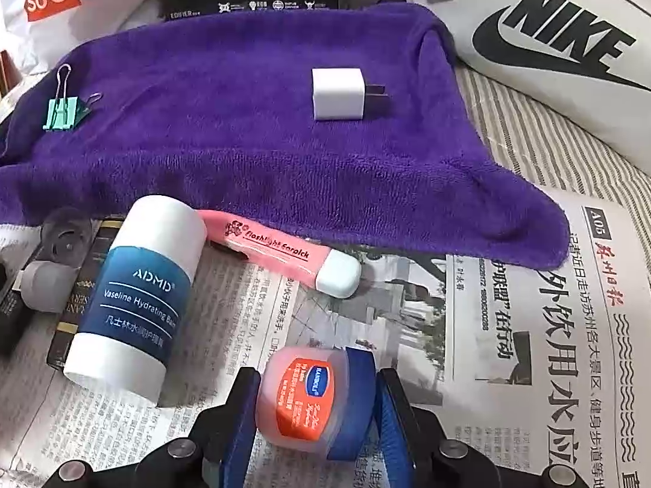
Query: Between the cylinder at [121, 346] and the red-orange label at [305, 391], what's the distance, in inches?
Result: around 2.3 in
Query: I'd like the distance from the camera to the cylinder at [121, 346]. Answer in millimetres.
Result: around 102 mm
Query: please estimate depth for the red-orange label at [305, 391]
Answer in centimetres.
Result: around 10.5 cm
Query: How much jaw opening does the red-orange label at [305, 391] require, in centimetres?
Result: around 1.7 cm
